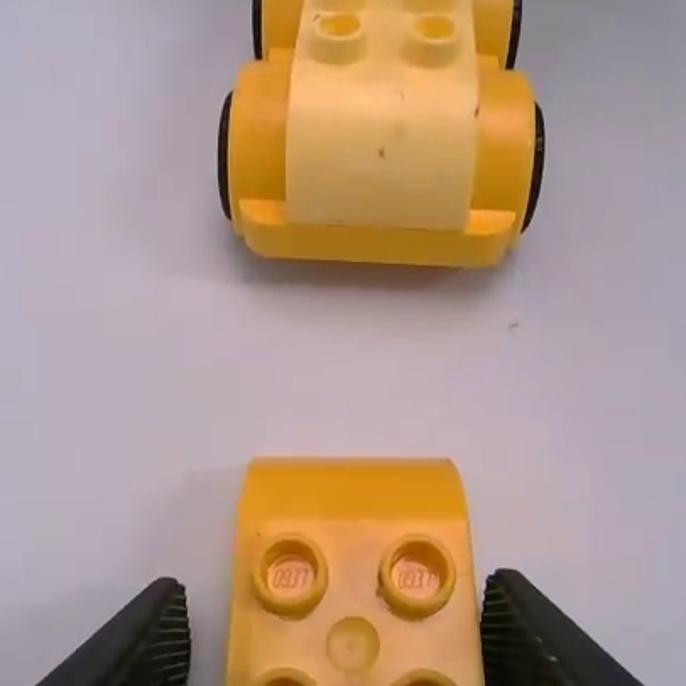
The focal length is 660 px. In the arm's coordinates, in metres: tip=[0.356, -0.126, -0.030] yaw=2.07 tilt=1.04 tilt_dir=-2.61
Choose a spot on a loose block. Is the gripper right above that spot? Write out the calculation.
Loose block: pixel (353, 646)
Going straight down, the gripper lands at: (337, 610)
Offset right in the image ≈ 0.003 m
Offset up in the image ≈ -0.007 m
Image right, in the arm's axes = (cos(yaw), sin(yaw)) = (cos(2.07), sin(2.07)) = (-0.479, 0.878)
Image up, in the arm's axes = (-sin(yaw), cos(yaw)) = (-0.878, -0.479)
Move = offset right × image right + offset up × image up = 0.003 × (-0.479, 0.878) + (-0.007) × (-0.878, -0.479) = (0.005, 0.006) m
Goal = tip + move = (0.356, -0.126) + (0.005, 0.006) = (0.361, -0.120) m
Length of the move = √(0.005² + 0.006²) = 0.008 m
Lined up (within 0.02 m)? 0.008 < 0.02, so yes
